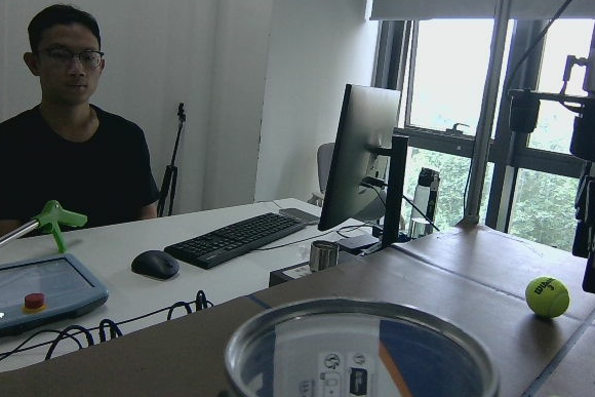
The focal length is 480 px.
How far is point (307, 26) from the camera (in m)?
2.523
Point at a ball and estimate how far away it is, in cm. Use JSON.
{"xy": [548, 294], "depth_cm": 77.1}
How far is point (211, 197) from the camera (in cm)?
263.4
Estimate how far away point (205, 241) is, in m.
1.204
